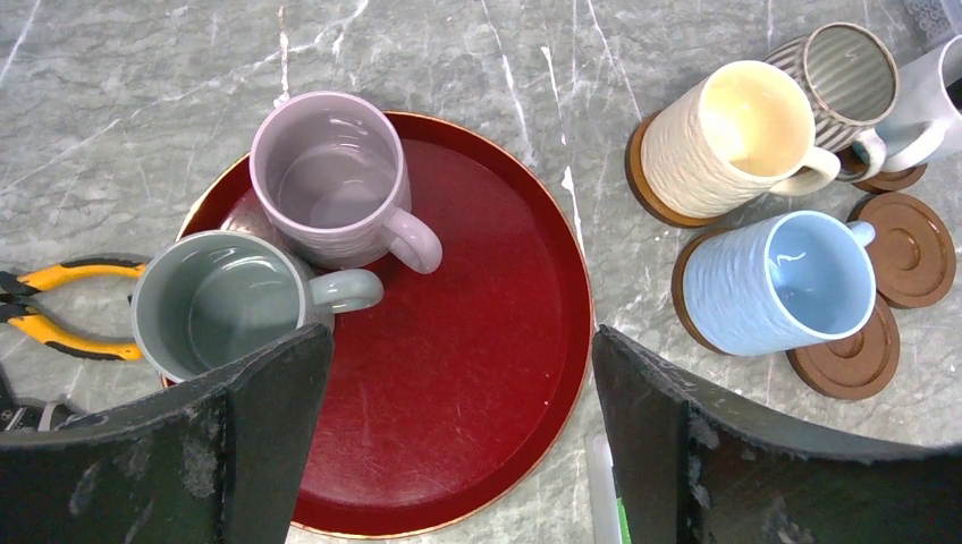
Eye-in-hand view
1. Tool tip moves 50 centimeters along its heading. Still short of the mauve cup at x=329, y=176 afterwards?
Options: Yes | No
No
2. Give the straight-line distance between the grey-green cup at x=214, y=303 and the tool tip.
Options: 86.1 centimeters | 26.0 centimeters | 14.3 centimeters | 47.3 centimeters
26.0 centimeters
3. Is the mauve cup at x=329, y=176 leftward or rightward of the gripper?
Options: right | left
left
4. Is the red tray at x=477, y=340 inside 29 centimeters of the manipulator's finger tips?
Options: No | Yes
Yes
